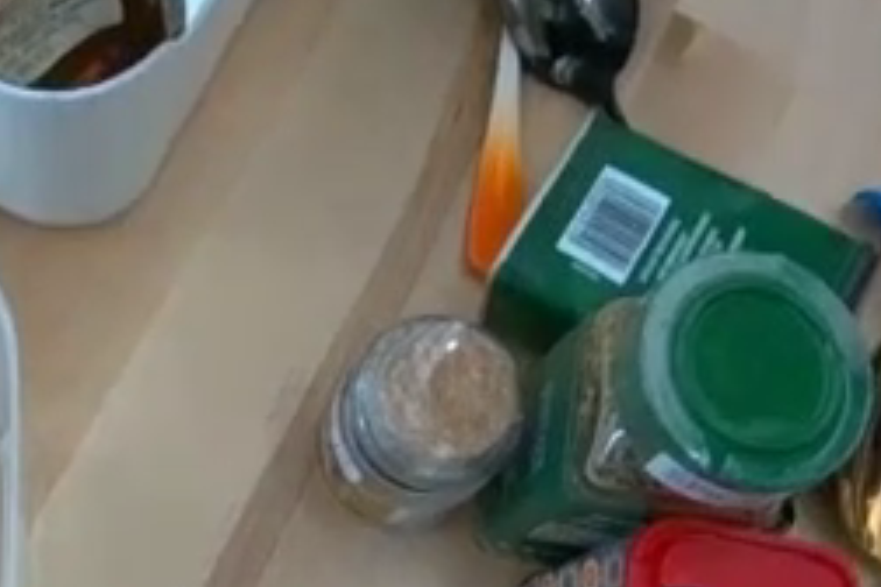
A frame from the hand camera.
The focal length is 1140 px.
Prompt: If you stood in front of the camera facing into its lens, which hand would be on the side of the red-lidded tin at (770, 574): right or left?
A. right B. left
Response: B. left

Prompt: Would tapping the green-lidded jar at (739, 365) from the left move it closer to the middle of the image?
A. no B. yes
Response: A. no

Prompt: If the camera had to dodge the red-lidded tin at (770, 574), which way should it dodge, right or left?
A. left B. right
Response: A. left

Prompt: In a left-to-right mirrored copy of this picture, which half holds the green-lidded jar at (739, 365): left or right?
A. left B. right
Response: A. left

